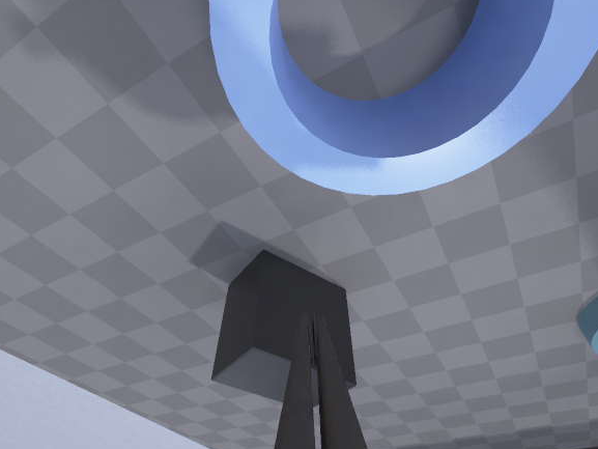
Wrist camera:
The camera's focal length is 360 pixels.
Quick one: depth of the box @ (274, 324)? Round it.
Looks like 8 inches.
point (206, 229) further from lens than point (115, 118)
yes
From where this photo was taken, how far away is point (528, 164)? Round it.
The depth is 7 inches.
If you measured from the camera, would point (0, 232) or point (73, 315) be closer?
The closer one is point (0, 232).
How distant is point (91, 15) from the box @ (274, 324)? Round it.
That's roughly 6 inches.
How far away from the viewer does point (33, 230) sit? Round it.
That's 9 inches.
